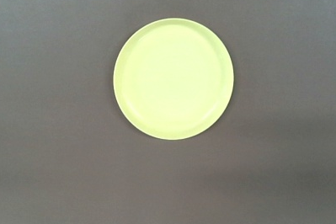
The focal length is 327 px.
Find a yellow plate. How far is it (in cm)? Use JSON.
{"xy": [173, 78], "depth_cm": 51.0}
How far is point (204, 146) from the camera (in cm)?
54.3
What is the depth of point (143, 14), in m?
0.49
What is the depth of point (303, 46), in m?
0.49
